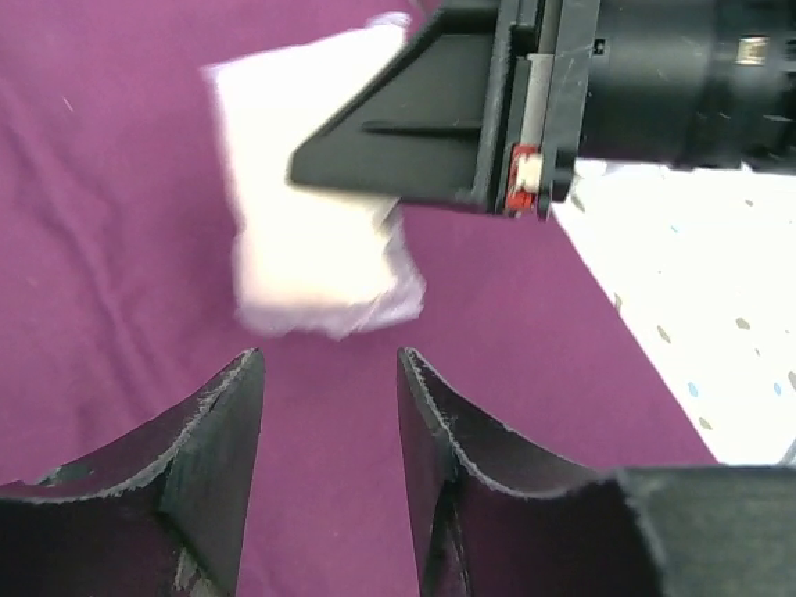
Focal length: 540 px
> Distance of the cloth at column 70, row 218 from the lens?
[A] 17 cm
[B] 27 cm
B
> Left of the end effector or right of it, where's the cloth at column 70, row 218?
[A] right
[B] left
B
